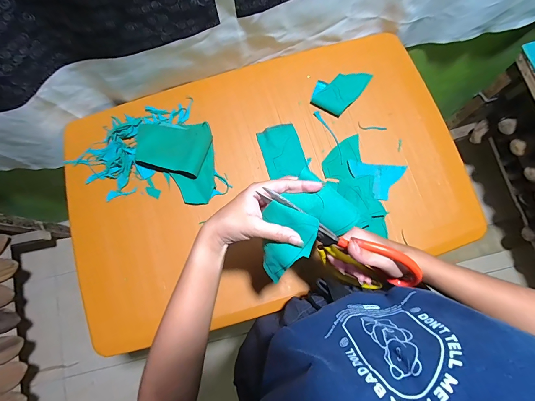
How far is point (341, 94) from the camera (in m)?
0.601
